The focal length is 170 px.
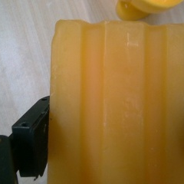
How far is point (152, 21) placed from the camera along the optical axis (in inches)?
6.99

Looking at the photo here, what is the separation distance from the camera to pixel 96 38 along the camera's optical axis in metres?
0.073

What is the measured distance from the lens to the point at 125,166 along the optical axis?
0.069m

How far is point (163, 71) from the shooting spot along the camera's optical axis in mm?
71

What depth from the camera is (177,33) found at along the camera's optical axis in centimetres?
7.2

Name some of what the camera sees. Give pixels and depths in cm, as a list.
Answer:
- soap bar (122, 103): 7.0 cm

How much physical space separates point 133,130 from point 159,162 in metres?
0.018

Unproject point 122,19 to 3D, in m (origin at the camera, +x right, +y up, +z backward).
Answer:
(0.033, 0.076, -0.172)

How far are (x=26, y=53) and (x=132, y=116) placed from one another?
14.2 cm

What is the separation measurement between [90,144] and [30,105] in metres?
0.114

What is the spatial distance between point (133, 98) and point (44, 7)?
0.515 ft

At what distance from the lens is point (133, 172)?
0.227 feet

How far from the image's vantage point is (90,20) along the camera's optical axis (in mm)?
177

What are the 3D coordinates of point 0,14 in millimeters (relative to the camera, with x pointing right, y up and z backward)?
(-95, 81, -177)

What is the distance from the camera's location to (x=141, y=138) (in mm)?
70

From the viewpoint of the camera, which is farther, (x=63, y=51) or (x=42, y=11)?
(x=42, y=11)

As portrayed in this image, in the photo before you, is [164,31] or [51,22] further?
[51,22]
